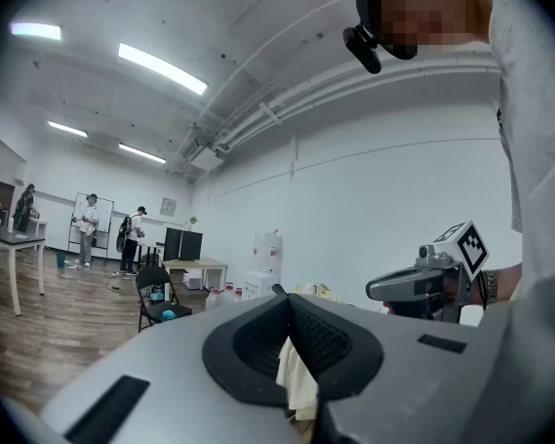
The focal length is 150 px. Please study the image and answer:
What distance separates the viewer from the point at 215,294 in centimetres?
174.7

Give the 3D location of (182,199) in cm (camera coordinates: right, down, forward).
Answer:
(-325.7, -77.0, 462.4)

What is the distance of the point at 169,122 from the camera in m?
2.480

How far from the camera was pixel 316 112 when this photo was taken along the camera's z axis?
1.776 metres

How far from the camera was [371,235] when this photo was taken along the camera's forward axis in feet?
3.600

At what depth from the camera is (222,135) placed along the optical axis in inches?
93.74

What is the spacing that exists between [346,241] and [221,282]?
2134 millimetres

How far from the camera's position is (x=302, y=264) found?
1.488 metres

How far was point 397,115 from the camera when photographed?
1038mm

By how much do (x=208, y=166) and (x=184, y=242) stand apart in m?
1.969

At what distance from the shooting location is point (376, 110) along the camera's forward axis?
1203 millimetres

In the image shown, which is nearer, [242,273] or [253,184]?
[242,273]

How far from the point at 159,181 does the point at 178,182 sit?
0.652 meters

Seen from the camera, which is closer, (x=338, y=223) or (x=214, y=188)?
(x=338, y=223)

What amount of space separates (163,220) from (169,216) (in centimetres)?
23.0

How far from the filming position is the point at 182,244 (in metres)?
2.187

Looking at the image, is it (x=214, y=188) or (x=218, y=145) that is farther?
(x=214, y=188)

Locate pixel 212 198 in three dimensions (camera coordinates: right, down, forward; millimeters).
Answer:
(-1597, -571, 3450)

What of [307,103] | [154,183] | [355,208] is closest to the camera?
[355,208]

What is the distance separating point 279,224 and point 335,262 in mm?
818

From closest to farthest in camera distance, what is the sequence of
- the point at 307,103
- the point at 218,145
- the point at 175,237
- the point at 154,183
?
the point at 307,103 < the point at 175,237 < the point at 218,145 < the point at 154,183

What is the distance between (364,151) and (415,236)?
925 millimetres

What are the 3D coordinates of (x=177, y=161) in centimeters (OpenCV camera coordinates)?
(-291.8, -174.0, 368.5)
